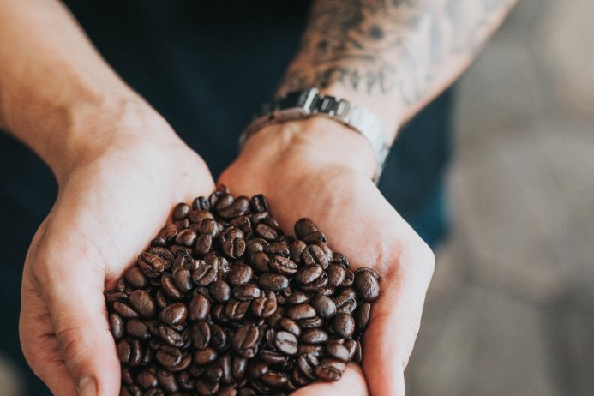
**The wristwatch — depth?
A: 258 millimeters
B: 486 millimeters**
B

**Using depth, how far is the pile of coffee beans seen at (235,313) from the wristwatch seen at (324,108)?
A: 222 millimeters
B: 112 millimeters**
B

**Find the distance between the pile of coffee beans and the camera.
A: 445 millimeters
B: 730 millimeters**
A

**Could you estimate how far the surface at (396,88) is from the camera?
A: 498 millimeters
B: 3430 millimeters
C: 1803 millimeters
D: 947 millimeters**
A

